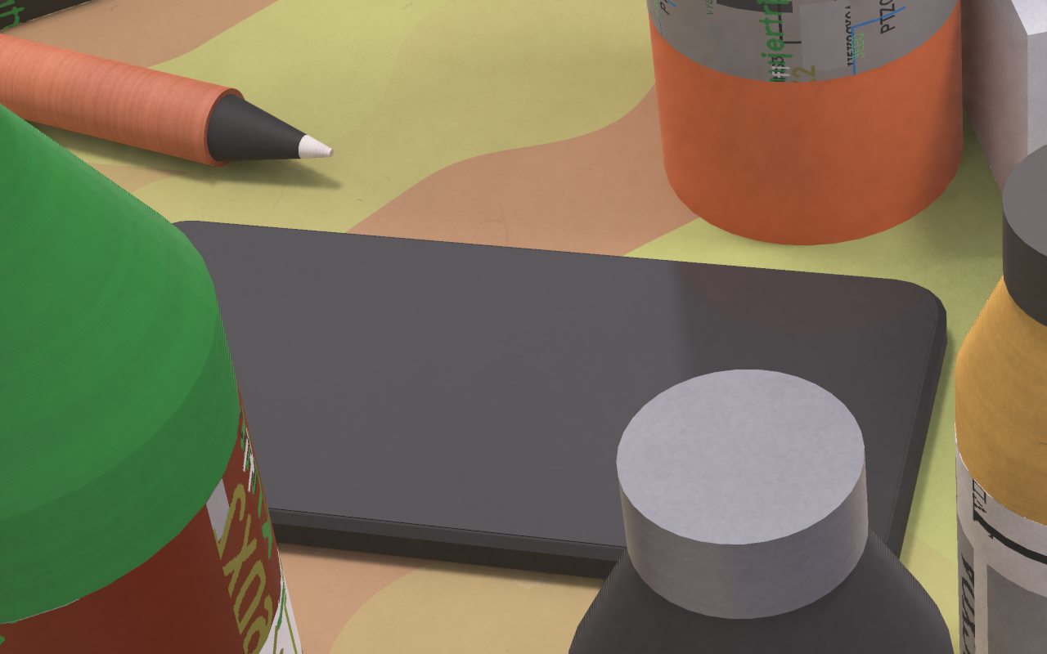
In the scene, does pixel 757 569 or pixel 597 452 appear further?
pixel 597 452

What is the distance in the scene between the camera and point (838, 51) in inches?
21.74

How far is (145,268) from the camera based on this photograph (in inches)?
15.26

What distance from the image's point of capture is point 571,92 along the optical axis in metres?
0.627

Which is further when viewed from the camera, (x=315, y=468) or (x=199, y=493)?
(x=315, y=468)

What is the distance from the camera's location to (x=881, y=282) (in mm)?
561

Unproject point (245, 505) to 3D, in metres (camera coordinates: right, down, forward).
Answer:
(-0.038, 0.024, 0.410)

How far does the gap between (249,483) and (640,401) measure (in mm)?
145

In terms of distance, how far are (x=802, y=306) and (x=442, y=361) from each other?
0.221 feet

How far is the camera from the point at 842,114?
0.562 meters

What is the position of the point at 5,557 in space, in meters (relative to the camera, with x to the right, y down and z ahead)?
(-0.065, 0.029, 0.377)

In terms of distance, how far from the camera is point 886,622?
0.373 metres

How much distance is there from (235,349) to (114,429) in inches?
7.46

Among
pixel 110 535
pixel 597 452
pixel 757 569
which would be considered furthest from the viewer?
pixel 597 452

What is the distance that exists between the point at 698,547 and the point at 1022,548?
3.92 inches

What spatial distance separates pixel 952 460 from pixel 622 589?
0.171 m

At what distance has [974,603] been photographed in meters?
0.460

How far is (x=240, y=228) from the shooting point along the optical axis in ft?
1.947

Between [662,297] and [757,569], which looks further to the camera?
[662,297]

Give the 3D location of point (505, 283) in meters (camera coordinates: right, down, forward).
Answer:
(-0.004, -0.008, 0.573)

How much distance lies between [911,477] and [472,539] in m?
0.077

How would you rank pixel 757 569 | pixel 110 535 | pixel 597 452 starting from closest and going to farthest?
pixel 757 569, pixel 110 535, pixel 597 452

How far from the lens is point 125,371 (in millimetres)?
380
